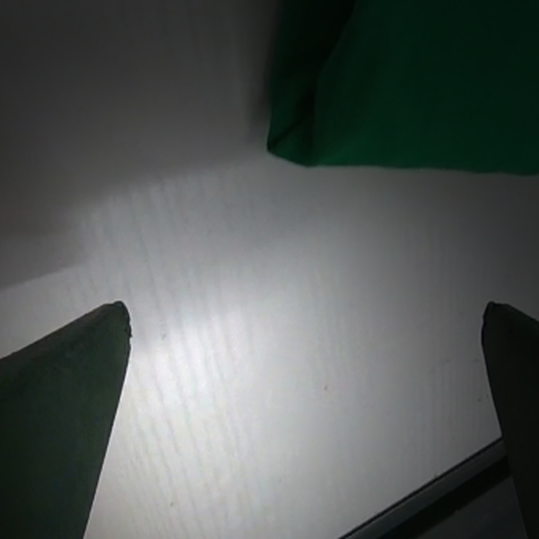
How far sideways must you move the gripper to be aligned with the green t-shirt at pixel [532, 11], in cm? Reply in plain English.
The lateral offset of the green t-shirt at pixel [532, 11] from the gripper fingertips is 6.9cm right.
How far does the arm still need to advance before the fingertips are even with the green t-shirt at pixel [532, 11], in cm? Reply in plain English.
In the gripper's forward direction, the gap from the tips to the green t-shirt at pixel [532, 11] measures 9.2cm.
